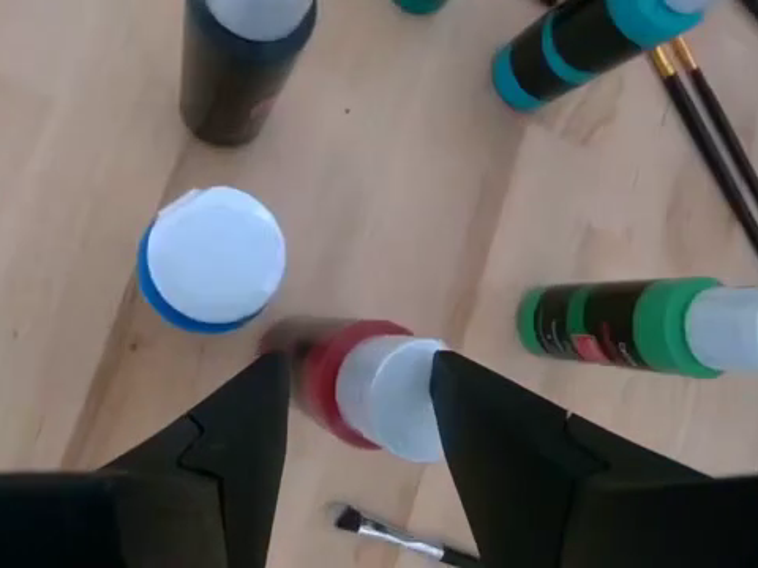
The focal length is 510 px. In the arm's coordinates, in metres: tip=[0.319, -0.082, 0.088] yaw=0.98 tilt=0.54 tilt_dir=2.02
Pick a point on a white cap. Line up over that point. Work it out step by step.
White cap: at (749, 324)
Spot straight below the gripper: (364, 377)
Gap right in the picture ≈ 0.114 m
Gap up in the picture ≈ 0.011 m
Picture right, in the arm's axes = (cos(yaw), sin(yaw)) = (cos(0.98), sin(0.98)) = (0.557, 0.830)
Picture up, in the arm's axes = (-sin(yaw), cos(yaw)) = (-0.830, 0.557)
Move = gap right · picture right + gap up · picture up = 0.114 · (0.557, 0.830) + 0.011 · (-0.830, 0.557) = (0.054, 0.101) m
Target = tip + move = (0.319, -0.082) + (0.054, 0.101) = (0.373, 0.019) m
Distance to move = √(0.054² + 0.101²) = 0.115 m
Lined up before moving (within 0.02 m)? 0.115 ≥ 0.02, so no
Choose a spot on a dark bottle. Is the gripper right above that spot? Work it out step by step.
Dark bottle: at (243, 33)
Spot straight below the gripper: (364, 377)
Gap right in the picture ≈ -0.025 m
Gap up in the picture ≈ 0.079 m
Picture right, in the arm's axes = (cos(yaw), sin(yaw)) = (cos(0.98), sin(0.98)) = (0.557, 0.830)
Picture up, in the arm's axes = (-sin(yaw), cos(yaw)) = (-0.830, 0.557)
Move = gap right · picture right + gap up · picture up = -0.025 · (0.557, 0.830) + 0.079 · (-0.830, 0.557) = (-0.079, 0.023) m
Target = tip + move = (0.319, -0.082) + (-0.079, 0.023) = (0.240, -0.059) m
Distance to move = √((-0.079)² + 0.023²) = 0.082 m
Lined up (within 0.02 m)? 0.082 ≥ 0.02, so no
